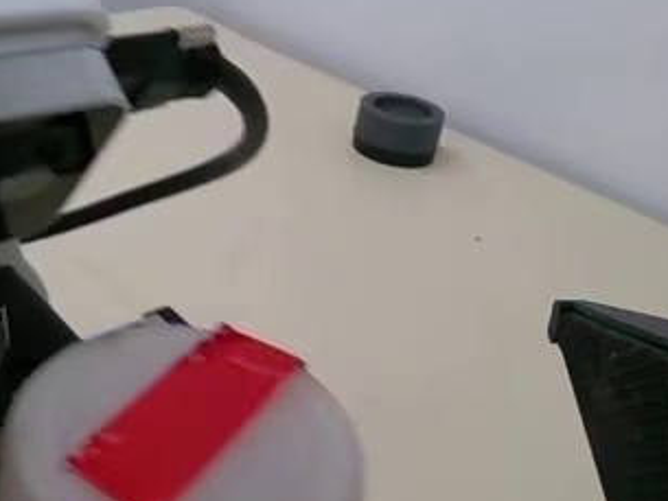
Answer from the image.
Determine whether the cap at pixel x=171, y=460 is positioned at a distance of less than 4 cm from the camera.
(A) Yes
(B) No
(B) No
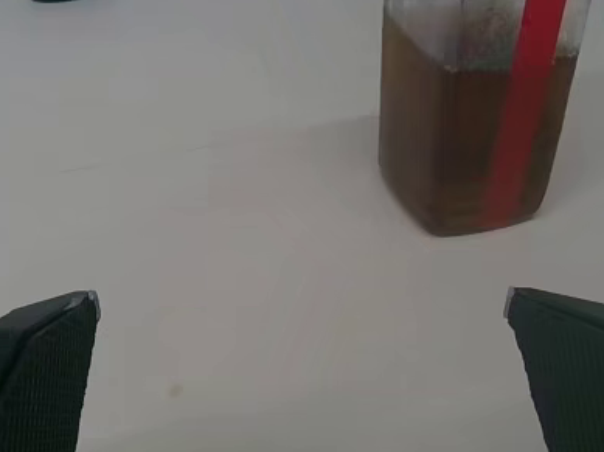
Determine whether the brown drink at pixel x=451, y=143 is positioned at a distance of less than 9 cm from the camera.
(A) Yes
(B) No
(B) No
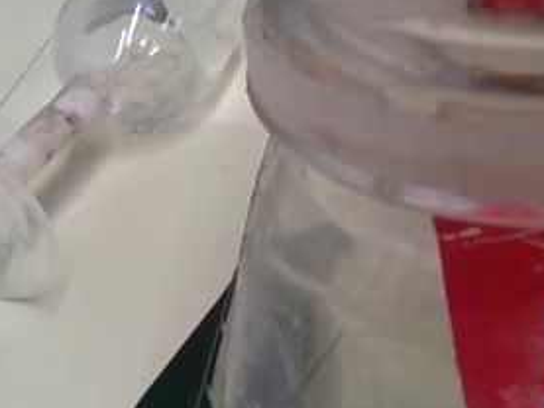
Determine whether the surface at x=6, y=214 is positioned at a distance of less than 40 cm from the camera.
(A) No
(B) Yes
(B) Yes
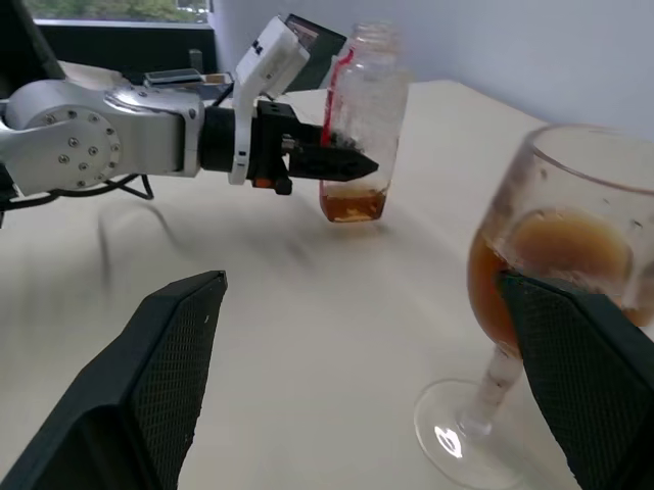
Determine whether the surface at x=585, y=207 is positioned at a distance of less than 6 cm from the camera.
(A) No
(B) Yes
(A) No
